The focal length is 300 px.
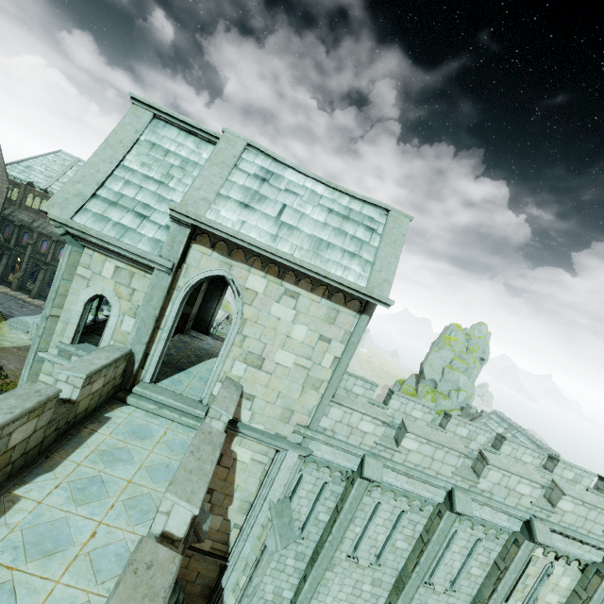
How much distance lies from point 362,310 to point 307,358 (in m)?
2.35

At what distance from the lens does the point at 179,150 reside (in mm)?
10141

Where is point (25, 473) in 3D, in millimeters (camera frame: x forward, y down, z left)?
(5836, 3310, 5353)

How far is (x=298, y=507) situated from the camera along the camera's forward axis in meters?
10.7

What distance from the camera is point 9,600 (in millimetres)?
4184

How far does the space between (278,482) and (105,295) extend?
8138 mm

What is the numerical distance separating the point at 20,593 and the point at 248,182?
31.0 ft

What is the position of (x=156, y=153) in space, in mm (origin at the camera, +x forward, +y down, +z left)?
(9938, -4891, 4798)

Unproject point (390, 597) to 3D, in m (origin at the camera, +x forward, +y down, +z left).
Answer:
(11.23, 11.00, -3.28)

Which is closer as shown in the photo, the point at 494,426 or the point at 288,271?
the point at 288,271

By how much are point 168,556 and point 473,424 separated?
14238mm

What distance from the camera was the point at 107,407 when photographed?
8.48m

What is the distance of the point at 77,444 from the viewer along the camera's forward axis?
6977 millimetres

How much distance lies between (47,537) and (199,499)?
2.59 metres

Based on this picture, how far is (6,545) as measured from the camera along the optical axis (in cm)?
473

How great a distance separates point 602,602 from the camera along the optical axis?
1121cm

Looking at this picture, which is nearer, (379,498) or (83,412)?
(83,412)

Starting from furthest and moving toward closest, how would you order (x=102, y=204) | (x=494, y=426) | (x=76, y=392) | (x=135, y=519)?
(x=494, y=426) → (x=102, y=204) → (x=76, y=392) → (x=135, y=519)

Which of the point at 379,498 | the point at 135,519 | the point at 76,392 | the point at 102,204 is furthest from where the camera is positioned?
the point at 379,498

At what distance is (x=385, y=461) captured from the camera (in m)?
10.2

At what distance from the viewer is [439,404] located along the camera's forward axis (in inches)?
1844

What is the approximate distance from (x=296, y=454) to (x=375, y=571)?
5963 millimetres

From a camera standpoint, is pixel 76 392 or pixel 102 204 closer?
pixel 76 392
